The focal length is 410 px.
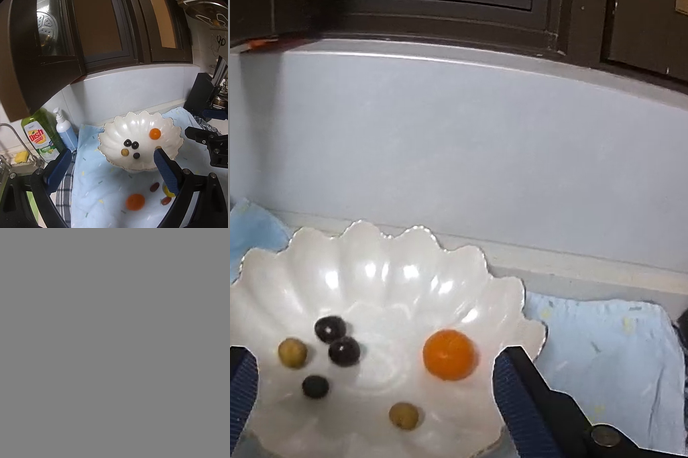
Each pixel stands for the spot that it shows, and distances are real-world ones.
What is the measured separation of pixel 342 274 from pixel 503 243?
175mm

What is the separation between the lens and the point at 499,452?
0.290 metres

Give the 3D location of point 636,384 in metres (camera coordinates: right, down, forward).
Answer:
(0.181, 0.147, 0.360)

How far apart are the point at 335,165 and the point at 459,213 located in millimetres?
140

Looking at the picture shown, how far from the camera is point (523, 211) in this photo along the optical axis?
429 millimetres

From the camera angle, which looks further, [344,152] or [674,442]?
[344,152]

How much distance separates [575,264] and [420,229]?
177mm

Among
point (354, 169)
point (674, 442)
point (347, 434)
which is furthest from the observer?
point (354, 169)

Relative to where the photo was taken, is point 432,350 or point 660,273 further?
point 660,273

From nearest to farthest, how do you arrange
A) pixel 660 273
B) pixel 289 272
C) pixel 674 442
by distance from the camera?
pixel 674 442 < pixel 289 272 < pixel 660 273

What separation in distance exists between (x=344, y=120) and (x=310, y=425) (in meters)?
0.285

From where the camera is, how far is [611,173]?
401 mm

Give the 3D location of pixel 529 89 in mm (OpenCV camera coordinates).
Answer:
(68, -128, 366)

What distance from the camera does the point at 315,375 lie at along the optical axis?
0.306 m

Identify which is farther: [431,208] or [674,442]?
[431,208]

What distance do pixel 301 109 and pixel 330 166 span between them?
0.223ft

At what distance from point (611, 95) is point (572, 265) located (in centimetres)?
18.8

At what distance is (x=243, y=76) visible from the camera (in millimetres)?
367

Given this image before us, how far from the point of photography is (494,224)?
0.440 meters

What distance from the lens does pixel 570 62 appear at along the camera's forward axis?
412 mm

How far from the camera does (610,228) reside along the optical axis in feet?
1.419

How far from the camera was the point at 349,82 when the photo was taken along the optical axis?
1.213 ft

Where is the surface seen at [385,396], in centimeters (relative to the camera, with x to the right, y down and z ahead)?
(-5.6, 13.8, 31.6)
